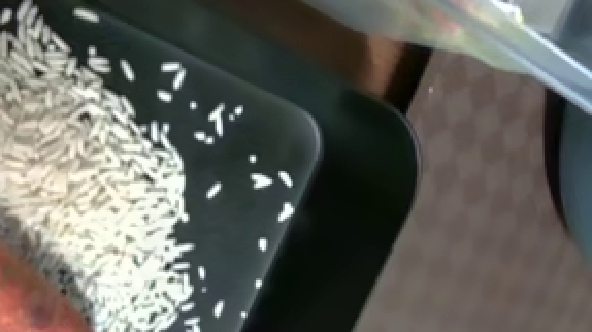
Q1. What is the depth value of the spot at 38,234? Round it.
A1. The spot at 38,234 sits about 19 cm away.

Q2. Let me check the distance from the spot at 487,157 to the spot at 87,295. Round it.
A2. Straight line: 16 cm.

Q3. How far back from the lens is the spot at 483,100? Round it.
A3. Close to 26 cm.

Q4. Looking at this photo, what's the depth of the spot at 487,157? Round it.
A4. Close to 27 cm.

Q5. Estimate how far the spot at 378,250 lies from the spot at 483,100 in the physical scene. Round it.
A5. About 9 cm, straight-line.

